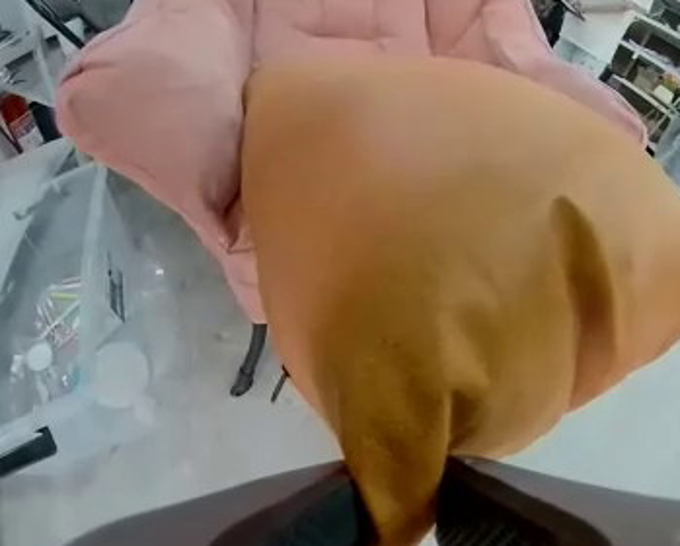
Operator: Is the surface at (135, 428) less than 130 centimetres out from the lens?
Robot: yes
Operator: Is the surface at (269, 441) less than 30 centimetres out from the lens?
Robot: no
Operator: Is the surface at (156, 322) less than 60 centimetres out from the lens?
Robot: no
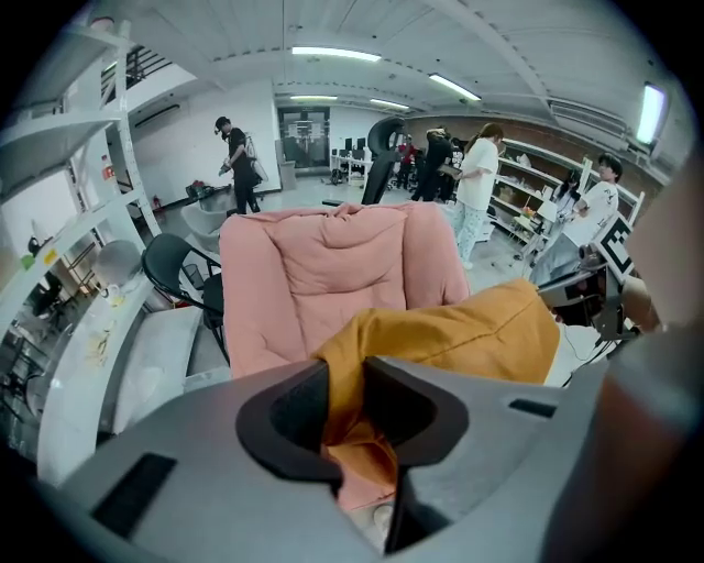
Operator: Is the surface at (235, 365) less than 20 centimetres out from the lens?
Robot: no
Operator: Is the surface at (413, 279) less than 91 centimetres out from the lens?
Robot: yes
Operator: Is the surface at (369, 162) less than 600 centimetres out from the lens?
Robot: yes
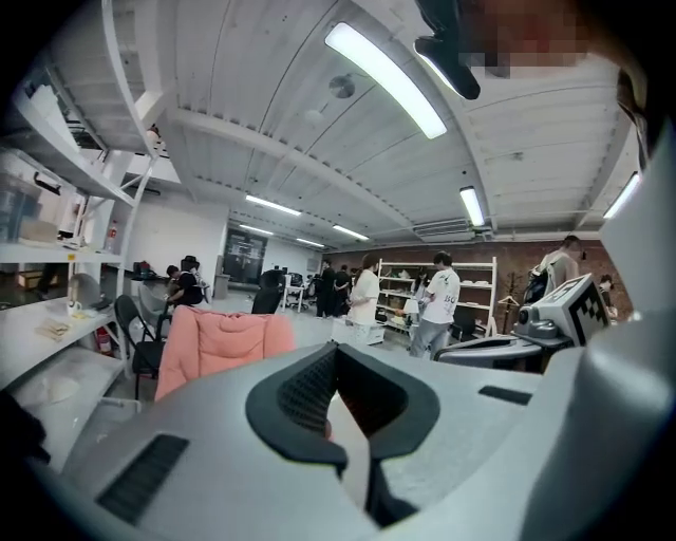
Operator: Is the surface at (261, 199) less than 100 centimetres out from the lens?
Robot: no
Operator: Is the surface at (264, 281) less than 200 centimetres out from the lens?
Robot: yes
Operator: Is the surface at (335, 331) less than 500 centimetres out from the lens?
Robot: yes
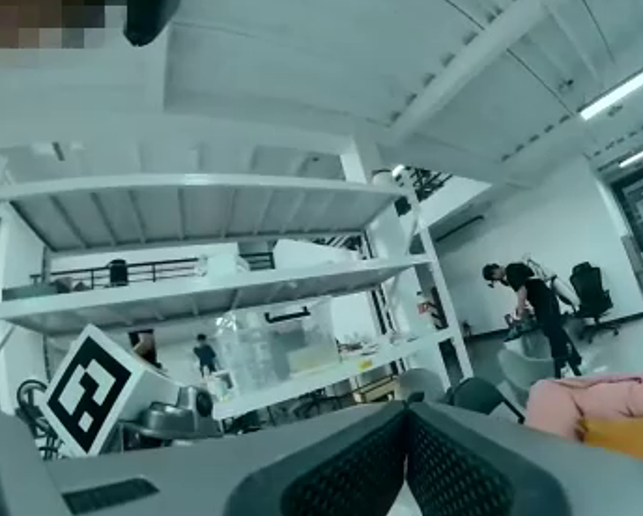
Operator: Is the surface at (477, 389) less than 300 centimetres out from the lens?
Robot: yes
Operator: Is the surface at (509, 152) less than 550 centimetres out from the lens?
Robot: yes
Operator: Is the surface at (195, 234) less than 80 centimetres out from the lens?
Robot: no
